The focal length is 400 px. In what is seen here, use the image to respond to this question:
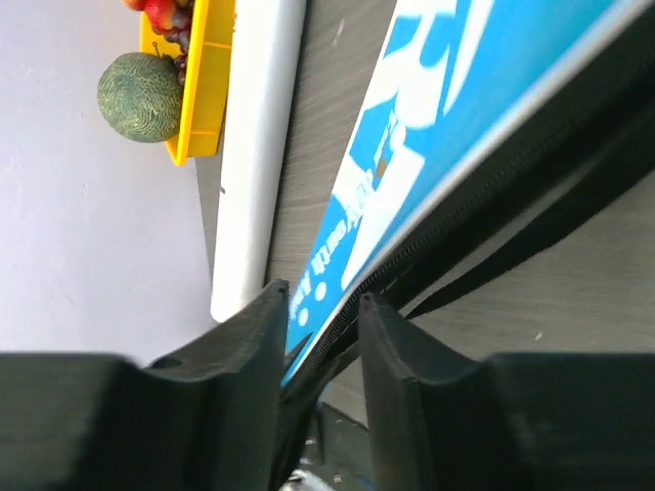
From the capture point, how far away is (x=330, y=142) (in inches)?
15.07

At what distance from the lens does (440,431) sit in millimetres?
55

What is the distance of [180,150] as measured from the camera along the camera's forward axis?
56.0cm

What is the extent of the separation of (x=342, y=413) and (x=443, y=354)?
1.247ft

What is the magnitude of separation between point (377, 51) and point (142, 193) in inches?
21.79

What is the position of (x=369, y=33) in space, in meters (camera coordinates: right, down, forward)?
(0.033, -0.171, 0.321)

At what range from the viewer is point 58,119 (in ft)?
2.109

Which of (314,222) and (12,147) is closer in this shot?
(314,222)

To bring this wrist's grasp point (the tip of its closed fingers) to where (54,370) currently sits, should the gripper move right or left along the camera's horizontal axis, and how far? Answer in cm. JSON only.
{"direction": "left", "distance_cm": 2.0}

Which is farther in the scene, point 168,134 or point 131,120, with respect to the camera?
point 168,134

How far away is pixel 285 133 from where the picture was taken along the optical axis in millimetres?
426

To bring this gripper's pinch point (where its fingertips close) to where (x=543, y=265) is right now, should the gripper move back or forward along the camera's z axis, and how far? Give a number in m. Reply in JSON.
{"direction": "forward", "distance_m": 0.084}

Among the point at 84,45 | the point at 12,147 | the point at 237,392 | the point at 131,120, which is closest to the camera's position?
the point at 237,392

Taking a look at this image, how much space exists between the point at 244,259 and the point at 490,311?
30.3cm

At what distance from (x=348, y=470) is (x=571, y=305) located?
31.1 centimetres

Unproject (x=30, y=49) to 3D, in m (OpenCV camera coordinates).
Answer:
(-0.467, -0.305, 0.620)

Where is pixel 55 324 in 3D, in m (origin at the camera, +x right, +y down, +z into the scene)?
(-0.445, 0.130, 0.645)

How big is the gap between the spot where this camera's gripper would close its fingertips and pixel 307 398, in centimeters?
9.3

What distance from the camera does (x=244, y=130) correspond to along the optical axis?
15.93 inches

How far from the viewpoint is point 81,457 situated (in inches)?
1.33

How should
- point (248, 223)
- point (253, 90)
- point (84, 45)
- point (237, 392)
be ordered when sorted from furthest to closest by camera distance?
point (84, 45) > point (248, 223) > point (253, 90) > point (237, 392)

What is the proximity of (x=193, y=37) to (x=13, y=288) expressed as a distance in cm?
47.7

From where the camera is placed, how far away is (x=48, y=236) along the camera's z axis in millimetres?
637

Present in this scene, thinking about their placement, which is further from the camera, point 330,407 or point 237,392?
point 330,407

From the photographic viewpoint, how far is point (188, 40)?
0.477 metres

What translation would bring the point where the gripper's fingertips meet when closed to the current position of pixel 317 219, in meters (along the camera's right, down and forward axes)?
(-0.009, -0.045, 0.268)

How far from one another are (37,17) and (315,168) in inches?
22.36
